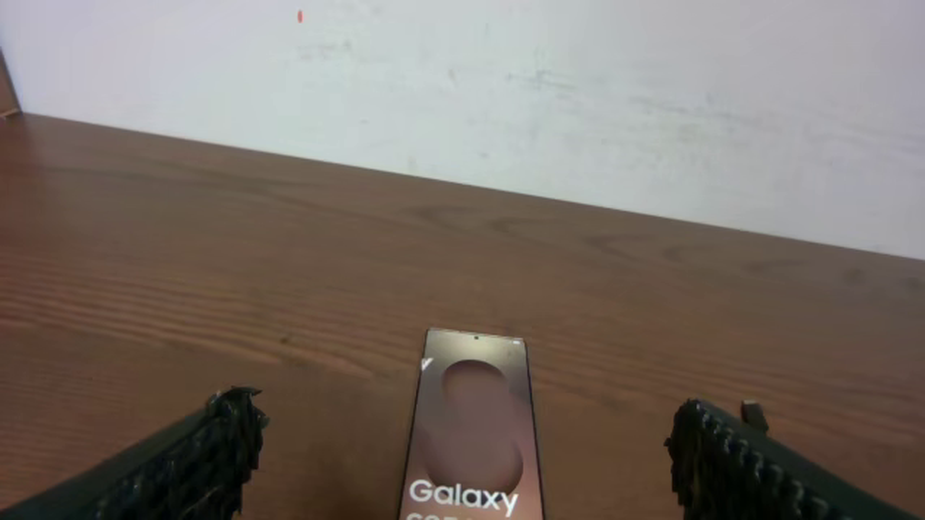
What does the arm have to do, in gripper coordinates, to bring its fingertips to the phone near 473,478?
right: 0.4 centimetres / down: 15.1 centimetres / forward: 10.9 centimetres
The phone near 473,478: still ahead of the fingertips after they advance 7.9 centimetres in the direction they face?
yes
